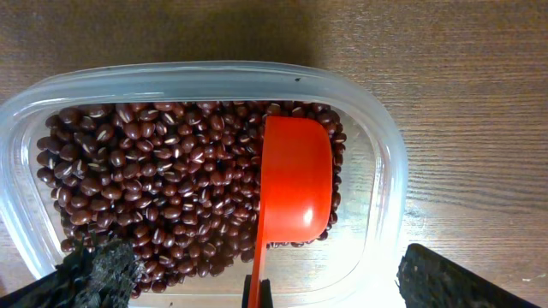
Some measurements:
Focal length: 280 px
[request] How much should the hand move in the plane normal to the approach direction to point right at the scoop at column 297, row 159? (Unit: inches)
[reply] right 0.4 and up 0.9
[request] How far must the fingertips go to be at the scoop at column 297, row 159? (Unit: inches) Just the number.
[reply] 1.5
